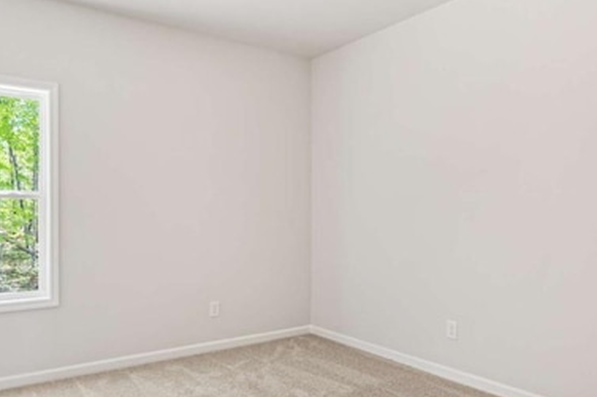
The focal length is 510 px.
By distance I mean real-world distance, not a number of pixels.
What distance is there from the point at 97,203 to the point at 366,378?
2.39 m

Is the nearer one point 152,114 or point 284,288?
point 152,114

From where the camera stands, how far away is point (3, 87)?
3429 mm

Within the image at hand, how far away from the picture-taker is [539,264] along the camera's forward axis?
3.28 metres

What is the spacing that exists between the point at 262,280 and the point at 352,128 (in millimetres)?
1638

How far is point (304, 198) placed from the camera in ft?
16.7

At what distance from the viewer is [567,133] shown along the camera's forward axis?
3.17 metres

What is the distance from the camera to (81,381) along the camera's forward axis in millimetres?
3506

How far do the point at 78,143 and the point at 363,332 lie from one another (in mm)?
2840

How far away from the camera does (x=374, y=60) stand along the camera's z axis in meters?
4.45

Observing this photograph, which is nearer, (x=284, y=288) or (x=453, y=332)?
(x=453, y=332)

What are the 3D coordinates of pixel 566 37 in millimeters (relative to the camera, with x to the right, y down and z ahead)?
(1582, -960, 3175)

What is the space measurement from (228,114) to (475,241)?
234 centimetres

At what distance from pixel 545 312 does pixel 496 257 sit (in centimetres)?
46

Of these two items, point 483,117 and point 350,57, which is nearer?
point 483,117

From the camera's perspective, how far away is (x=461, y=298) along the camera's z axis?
3716 millimetres

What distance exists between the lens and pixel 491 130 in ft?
11.7

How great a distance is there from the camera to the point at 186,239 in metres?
4.28

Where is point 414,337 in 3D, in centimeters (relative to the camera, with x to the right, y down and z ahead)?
(89, 109, 404)

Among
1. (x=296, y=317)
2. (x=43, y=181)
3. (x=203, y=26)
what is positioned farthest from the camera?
(x=296, y=317)

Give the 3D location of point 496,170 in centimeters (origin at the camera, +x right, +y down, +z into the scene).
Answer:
(132, -19, 354)

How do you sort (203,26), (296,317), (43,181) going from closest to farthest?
(43,181)
(203,26)
(296,317)

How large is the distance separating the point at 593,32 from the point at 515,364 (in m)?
2.07
